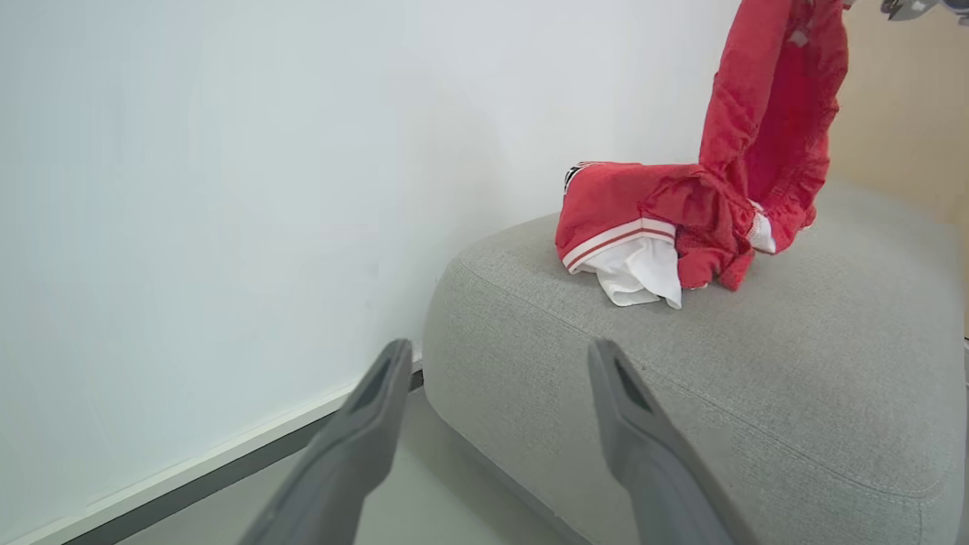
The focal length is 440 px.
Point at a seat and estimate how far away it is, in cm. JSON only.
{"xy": [780, 375], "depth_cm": 37.1}
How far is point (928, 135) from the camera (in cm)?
113.5
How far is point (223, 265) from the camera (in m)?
0.472
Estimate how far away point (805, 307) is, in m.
0.447
